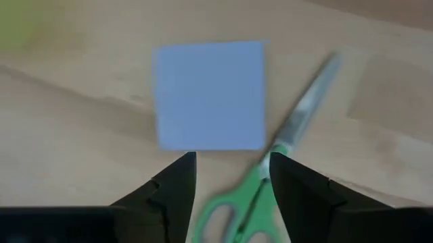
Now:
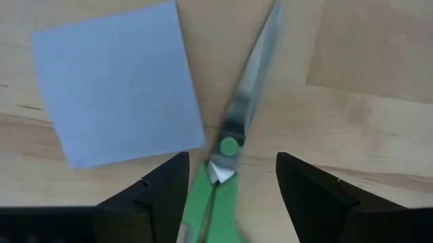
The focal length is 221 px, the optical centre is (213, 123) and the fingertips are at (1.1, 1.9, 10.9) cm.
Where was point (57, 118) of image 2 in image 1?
[159, 111]
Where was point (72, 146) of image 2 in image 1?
[166, 132]
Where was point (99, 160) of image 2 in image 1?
[182, 146]
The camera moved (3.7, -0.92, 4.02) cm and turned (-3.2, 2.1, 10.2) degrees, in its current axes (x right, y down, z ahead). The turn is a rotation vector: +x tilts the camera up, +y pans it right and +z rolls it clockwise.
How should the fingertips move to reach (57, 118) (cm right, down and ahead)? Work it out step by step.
Match in image 1: (159, 111)
Lens distortion: small
Corrected for the turn = (159, 111) rotated by (3.2, -2.1, -10.2) degrees = (148, 109)
Shift in x = 148 − 57 = 91 px
Pixels from centre = 148 − 213 = -65 px
Depth = (focal length × move right − pixels from centre × move ahead) ÷ shift = (221 × 3.7 − (-65) × 4.02) ÷ 91 = (817.7 − (-261.3)) ÷ 91 = 1079 ÷ 91 = 11.9 cm
Right of the camera ≈ -8.6 cm
Down from the camera ≈ -0.3 cm
Offset = (right, down, depth) − fingertips = (-8.6, -0.3, 11.9) − (1.1, 1.9, 10.9) = (-9.7, -2.2, 1.0) cm
Between the fingers? no
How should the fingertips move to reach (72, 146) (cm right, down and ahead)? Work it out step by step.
Match in image 1: (166, 132)
Lens distortion: small
Corrected for the turn = (166, 132) rotated by (3.2, -2.1, -10.2) degrees = (159, 129)
Shift in x = 159 − 72 = 87 px
Pixels from centre = 159 − 213 = -54 px
Depth = (focal length × move right − pixels from centre × move ahead) ÷ shift = (221 × 3.7 − (-54) × 4.02) ÷ 87 = (817.7 − (-217.08)) ÷ 87 = 1034.78 ÷ 87 = 11.9 cm
Right of the camera ≈ -7.7 cm
Down from the camera ≈ 1.3 cm
Offset = (right, down, depth) − fingertips = (-7.7, 1.3, 11.9) − (1.1, 1.9, 10.9) = (-8.8, -0.6, 1.0) cm
Between the fingers? no
